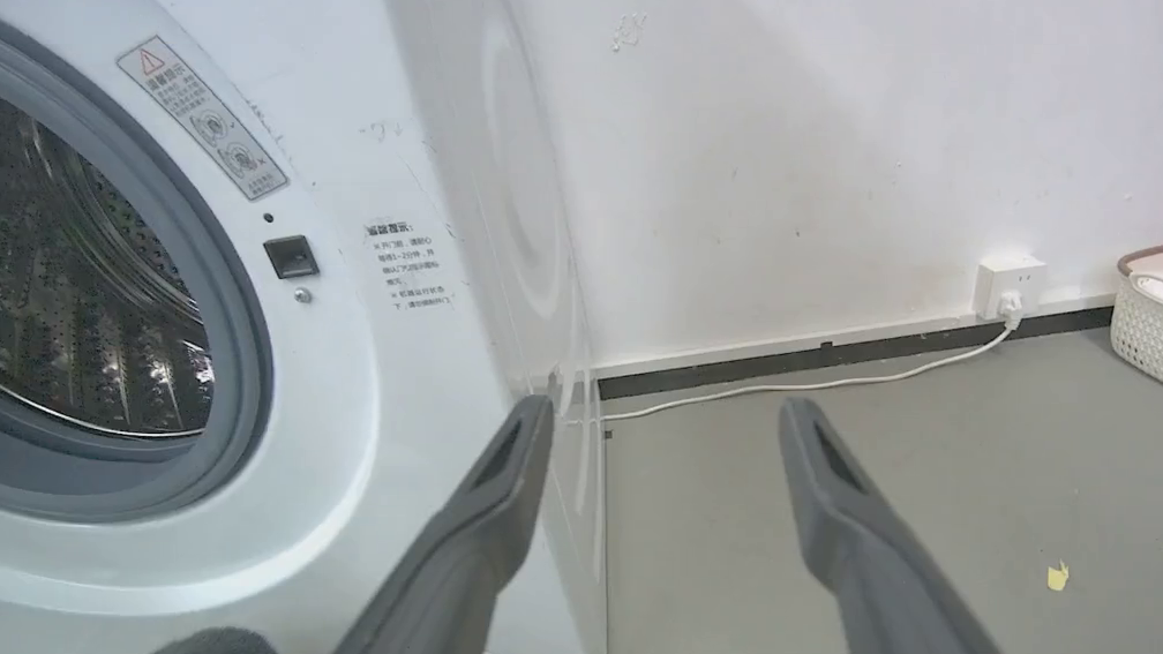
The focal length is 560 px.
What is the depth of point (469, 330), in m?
0.308
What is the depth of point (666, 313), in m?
0.910
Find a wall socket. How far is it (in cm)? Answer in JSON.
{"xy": [1006, 271], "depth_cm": 87.2}
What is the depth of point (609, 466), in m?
0.843
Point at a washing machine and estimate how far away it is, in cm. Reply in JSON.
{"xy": [253, 300], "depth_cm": 31.6}
